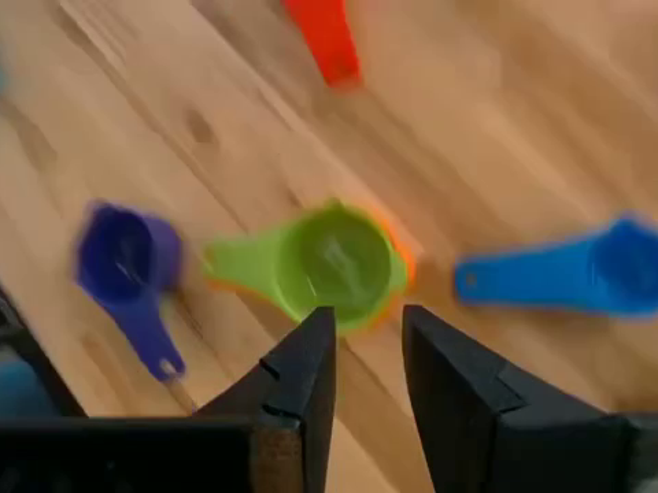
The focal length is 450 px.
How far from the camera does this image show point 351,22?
34.1 cm

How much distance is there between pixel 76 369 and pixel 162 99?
255mm

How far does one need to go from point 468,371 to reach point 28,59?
20.52 inches

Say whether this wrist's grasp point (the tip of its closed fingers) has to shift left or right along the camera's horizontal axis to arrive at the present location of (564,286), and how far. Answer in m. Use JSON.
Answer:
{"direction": "right", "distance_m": 0.134}

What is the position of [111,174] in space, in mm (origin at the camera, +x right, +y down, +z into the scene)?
(-195, -65, 398)

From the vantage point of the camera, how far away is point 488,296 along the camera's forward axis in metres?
0.293

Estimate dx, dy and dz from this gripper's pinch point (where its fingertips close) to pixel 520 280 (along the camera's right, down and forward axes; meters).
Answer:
(0.111, 0.003, 0.174)

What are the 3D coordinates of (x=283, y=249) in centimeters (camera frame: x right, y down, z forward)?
(-3.0, 0.2, 28.8)

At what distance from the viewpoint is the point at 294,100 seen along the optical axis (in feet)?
1.155

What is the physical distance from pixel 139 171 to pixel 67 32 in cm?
16.2

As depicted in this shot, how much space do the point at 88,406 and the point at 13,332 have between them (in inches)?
3.80

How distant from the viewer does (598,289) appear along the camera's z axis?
268 millimetres

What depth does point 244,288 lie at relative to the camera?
0.292 metres

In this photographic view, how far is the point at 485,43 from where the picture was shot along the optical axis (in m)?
0.313

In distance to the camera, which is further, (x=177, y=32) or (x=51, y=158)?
(x=51, y=158)

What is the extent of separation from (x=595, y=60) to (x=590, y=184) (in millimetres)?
83

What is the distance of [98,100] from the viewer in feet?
1.331

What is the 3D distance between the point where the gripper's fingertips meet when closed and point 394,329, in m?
0.223

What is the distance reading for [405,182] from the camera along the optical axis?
32.6cm

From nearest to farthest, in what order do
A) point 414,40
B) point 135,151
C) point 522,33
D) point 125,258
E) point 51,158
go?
1. point 522,33
2. point 414,40
3. point 125,258
4. point 135,151
5. point 51,158

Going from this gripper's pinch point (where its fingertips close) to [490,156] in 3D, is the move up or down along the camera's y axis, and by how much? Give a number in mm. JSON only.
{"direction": "up", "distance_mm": 82}

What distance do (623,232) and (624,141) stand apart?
2.53 inches

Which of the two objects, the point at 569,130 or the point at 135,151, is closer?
the point at 569,130

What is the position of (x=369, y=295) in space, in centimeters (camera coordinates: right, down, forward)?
(2.8, 3.3, 30.2)

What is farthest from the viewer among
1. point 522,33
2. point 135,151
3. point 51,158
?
point 51,158

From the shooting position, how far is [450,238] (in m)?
0.315

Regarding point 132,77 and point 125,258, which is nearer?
point 125,258
